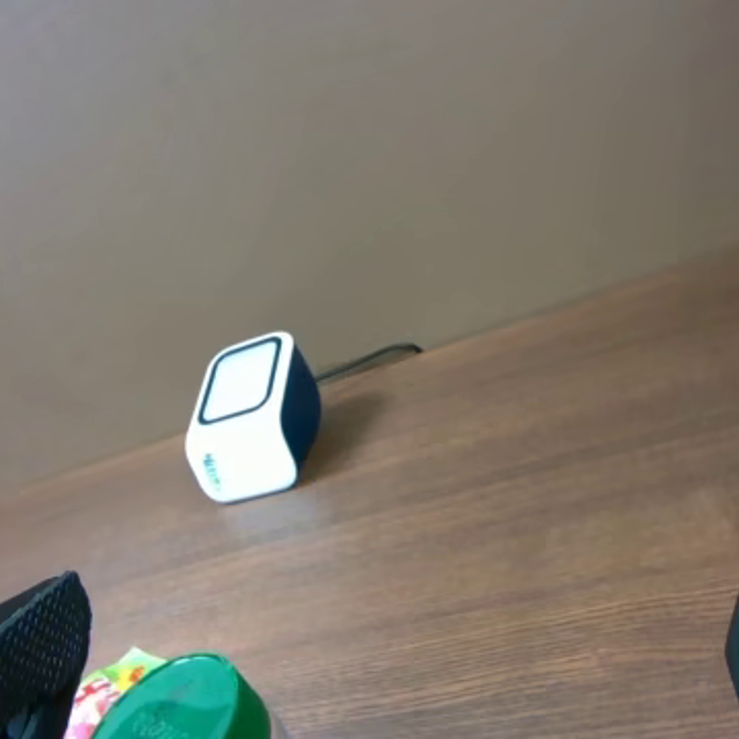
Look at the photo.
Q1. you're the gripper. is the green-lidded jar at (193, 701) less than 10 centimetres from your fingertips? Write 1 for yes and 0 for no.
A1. 0

